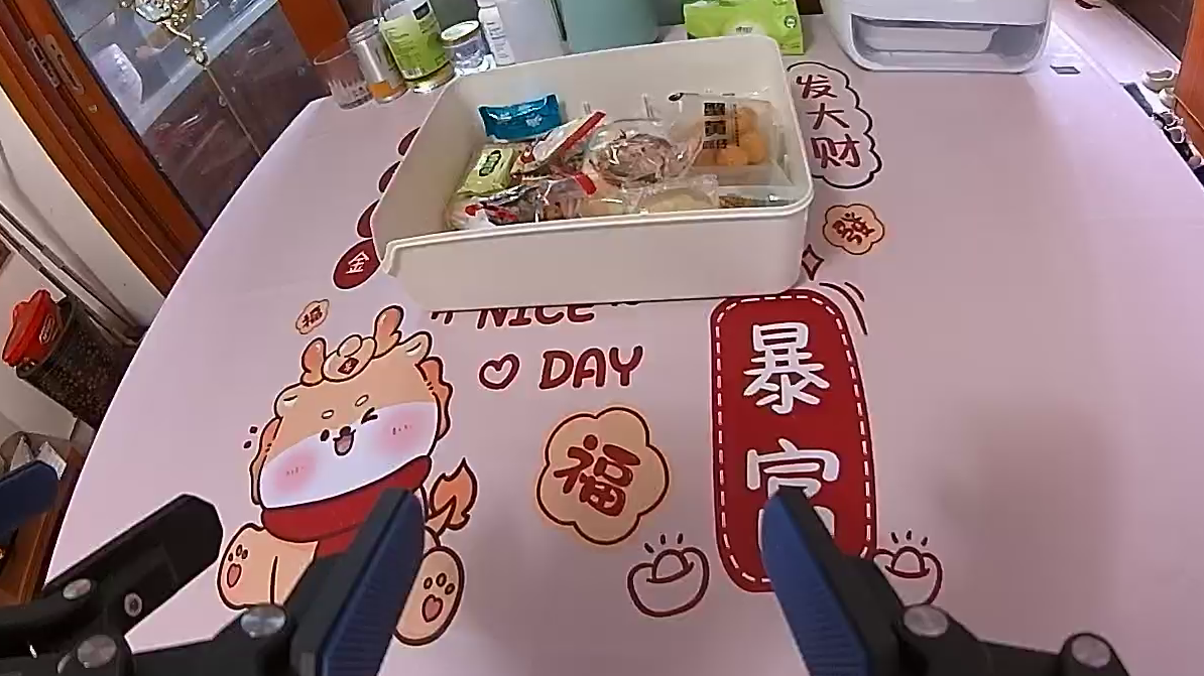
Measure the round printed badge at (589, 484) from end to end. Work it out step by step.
Physical size ≈ 8.3 cm
Edge pixels: (555, 523), (646, 422)
Size in the image = sqrt((646 - 555)^2 + (523 - 422)^2) = 136 px
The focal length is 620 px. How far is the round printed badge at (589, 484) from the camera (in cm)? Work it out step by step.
Distance = focal length * physical size / size in the image = 620 * 8.3 / 136 = 37.8 cm
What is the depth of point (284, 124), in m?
0.992
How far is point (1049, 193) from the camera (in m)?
0.410
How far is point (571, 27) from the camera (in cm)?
66.8
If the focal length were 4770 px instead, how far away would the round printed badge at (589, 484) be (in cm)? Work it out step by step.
Distance = focal length * physical size / size in the image = 4770 * 8.3 / 136 = 291.1 cm
